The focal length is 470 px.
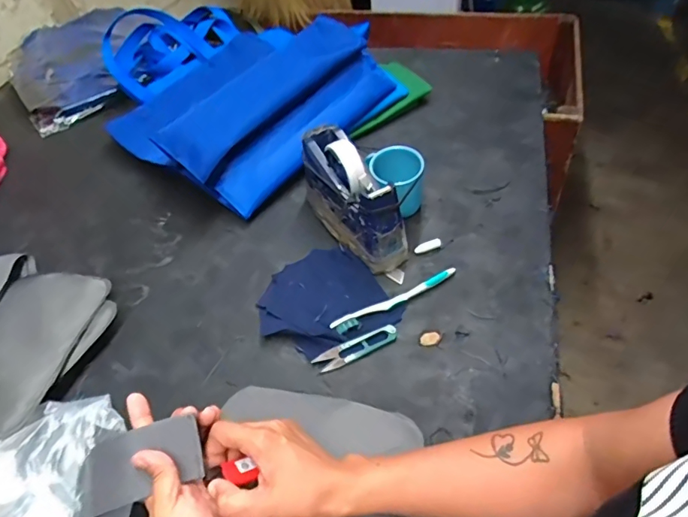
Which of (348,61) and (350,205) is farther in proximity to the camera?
(348,61)

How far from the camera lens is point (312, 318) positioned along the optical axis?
0.58 metres

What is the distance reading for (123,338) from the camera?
0.60 meters

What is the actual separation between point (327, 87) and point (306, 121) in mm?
81

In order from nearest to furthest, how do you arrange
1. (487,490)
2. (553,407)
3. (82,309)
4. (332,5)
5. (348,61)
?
1. (487,490)
2. (553,407)
3. (82,309)
4. (348,61)
5. (332,5)

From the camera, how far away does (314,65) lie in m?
0.82

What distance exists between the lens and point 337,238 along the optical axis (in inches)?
26.34

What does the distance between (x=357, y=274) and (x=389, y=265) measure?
44 millimetres

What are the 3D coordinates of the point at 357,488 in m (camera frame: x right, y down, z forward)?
(0.010, 0.178, 0.367)

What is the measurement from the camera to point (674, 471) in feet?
0.77

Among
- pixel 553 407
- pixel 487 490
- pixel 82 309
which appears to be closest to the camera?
pixel 487 490

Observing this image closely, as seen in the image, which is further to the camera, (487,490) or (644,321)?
(644,321)

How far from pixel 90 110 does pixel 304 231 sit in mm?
584

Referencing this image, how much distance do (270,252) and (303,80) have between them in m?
0.32

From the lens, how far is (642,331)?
1451mm

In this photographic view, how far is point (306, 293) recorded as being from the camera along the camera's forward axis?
0.61m

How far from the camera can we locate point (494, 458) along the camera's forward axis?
363 millimetres

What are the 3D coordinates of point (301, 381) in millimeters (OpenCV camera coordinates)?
(-48, 140, 539)

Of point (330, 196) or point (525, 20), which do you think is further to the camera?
point (525, 20)

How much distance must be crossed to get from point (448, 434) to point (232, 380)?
0.815 ft

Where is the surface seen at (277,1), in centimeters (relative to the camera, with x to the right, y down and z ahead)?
(-23.1, -89.3, 164.6)

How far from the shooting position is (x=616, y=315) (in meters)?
1.48

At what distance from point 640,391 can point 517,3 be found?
2.06m
